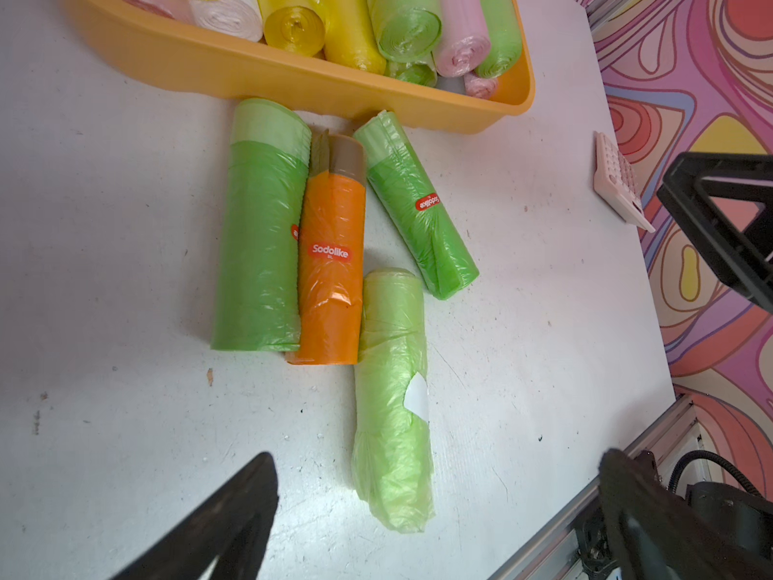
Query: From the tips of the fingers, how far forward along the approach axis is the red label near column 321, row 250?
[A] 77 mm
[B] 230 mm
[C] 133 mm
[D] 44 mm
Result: C
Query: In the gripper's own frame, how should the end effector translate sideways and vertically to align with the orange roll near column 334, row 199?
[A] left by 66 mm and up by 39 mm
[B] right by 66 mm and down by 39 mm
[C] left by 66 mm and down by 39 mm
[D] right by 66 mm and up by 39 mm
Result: A
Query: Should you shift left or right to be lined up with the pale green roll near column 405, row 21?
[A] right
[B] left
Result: B
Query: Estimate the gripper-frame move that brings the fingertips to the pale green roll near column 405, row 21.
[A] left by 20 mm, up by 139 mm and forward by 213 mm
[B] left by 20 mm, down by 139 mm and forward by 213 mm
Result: A
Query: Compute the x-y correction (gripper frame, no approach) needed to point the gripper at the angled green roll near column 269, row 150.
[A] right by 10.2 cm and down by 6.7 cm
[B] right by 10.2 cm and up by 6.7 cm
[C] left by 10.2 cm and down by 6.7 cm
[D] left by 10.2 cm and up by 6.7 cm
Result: D
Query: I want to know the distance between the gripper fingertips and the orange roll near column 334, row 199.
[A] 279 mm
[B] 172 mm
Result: B
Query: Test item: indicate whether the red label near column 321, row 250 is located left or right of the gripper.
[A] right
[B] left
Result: B
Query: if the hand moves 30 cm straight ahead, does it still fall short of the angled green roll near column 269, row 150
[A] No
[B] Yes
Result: A
